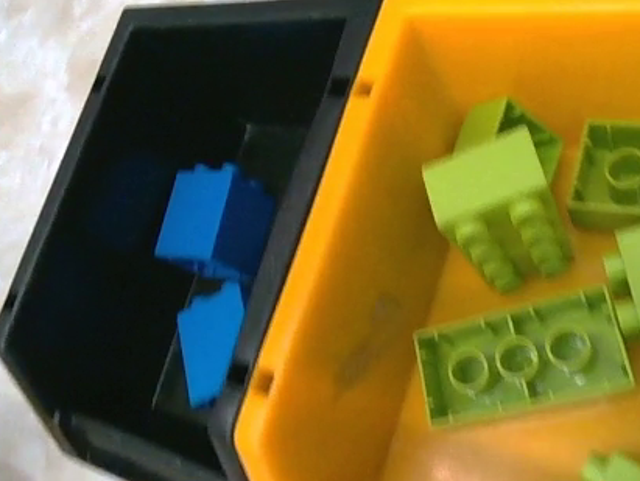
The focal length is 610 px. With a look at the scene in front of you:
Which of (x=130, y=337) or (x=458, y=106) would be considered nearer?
(x=458, y=106)

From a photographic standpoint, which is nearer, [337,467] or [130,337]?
[337,467]

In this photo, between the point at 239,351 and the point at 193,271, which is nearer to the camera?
the point at 239,351

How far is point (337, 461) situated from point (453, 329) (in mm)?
57

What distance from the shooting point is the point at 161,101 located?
0.267 m

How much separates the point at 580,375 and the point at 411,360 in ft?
0.206

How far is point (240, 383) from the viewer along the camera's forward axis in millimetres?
168

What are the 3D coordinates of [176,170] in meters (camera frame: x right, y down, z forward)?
(-0.062, -0.030, 0.278)

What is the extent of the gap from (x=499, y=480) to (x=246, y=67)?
180mm

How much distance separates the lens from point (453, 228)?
0.170 meters

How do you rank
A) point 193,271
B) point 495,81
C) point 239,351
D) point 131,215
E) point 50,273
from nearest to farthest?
1. point 239,351
2. point 495,81
3. point 50,273
4. point 131,215
5. point 193,271

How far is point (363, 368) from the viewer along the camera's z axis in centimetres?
19.3

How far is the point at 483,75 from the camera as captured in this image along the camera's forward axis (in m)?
0.196

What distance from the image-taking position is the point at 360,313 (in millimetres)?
187

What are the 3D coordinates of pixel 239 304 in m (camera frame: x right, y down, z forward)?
(-0.031, 0.025, 0.236)

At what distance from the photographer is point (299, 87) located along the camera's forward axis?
0.252m

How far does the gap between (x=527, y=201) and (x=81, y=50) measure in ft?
1.128

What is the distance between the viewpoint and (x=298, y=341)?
165 mm

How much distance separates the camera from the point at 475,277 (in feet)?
0.735

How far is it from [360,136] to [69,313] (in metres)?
0.141

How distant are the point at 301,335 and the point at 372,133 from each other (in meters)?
0.062

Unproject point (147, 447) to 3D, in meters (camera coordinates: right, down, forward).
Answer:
(-0.063, 0.075, 0.223)

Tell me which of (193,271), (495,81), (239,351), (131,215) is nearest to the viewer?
(239,351)
